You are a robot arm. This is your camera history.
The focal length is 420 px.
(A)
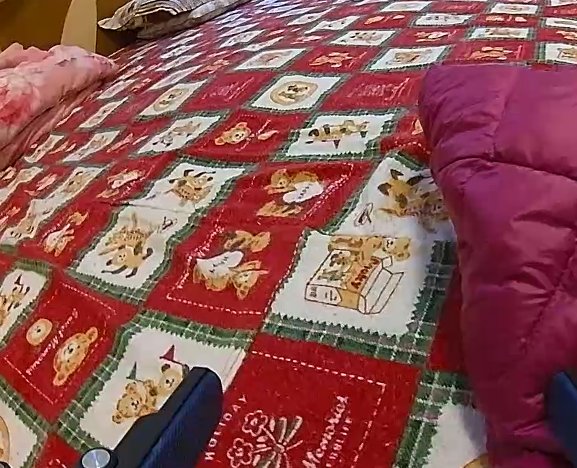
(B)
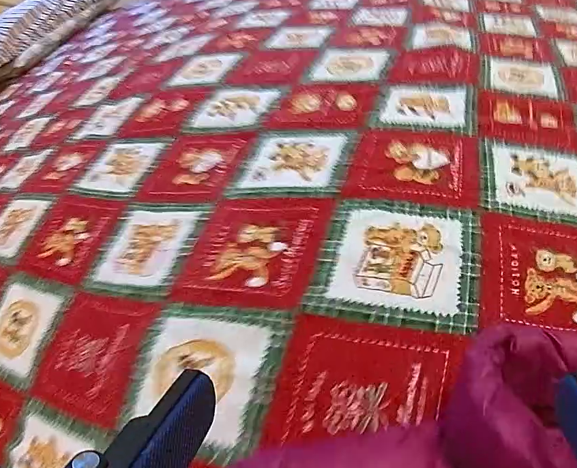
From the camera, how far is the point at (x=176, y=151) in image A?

40.5 centimetres

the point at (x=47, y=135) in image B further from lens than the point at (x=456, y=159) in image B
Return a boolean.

true

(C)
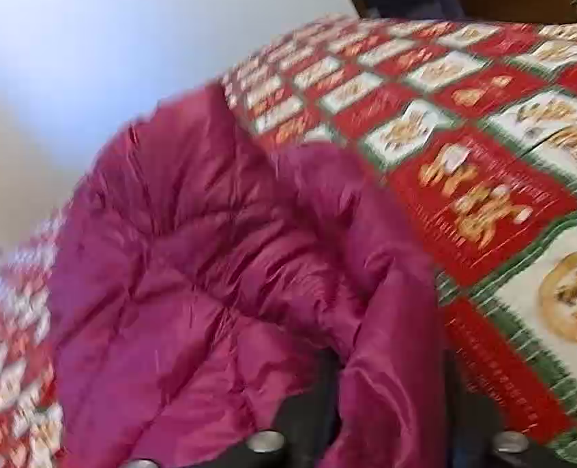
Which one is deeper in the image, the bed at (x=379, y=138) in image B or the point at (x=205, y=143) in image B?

the point at (x=205, y=143) in image B

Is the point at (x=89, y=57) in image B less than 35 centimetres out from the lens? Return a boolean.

false

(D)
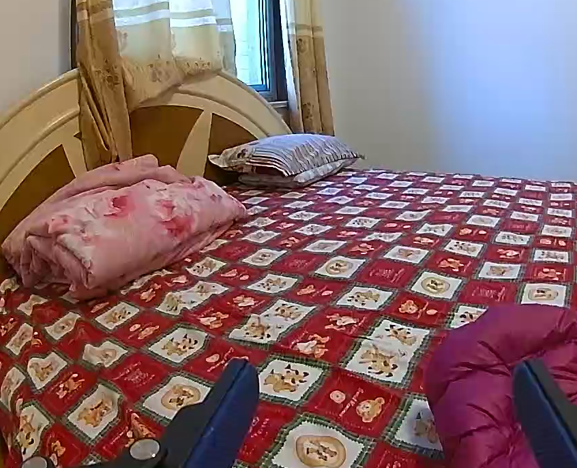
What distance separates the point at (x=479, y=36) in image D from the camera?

188.8 centimetres

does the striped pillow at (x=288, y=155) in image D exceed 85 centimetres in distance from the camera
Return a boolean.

true

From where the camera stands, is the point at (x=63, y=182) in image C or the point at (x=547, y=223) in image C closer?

the point at (x=547, y=223) in image C

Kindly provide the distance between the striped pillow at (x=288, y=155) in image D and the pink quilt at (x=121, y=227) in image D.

84.4 centimetres

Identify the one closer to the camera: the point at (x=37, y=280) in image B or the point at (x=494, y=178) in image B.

the point at (x=494, y=178) in image B

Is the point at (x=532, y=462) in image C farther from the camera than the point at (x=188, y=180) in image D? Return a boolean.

false

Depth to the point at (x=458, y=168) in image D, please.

216.7 centimetres

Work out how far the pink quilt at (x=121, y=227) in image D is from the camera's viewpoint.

84.4 centimetres

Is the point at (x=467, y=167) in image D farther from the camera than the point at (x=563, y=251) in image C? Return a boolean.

true

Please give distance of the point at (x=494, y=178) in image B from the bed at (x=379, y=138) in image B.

10.4 centimetres

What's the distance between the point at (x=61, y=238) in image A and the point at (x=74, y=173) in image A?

15.9 centimetres

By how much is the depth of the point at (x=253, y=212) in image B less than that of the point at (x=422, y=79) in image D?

183.5 centimetres

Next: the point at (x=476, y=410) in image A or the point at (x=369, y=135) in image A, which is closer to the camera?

the point at (x=476, y=410) in image A

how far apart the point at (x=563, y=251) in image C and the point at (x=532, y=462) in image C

17.9 centimetres

